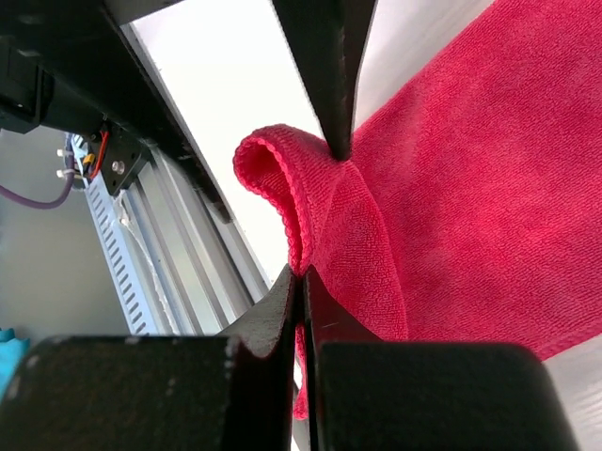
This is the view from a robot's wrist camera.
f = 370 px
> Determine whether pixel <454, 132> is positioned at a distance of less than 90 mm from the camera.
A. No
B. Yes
A. No
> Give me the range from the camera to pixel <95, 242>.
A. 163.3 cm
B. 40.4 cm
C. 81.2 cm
B. 40.4 cm
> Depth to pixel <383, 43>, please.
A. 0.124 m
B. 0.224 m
B. 0.224 m
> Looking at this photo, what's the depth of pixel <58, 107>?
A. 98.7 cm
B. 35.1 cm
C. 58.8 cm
B. 35.1 cm
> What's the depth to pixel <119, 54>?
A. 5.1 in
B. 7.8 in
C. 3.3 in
C. 3.3 in
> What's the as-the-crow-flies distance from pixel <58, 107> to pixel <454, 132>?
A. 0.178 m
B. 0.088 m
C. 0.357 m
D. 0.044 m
C. 0.357 m
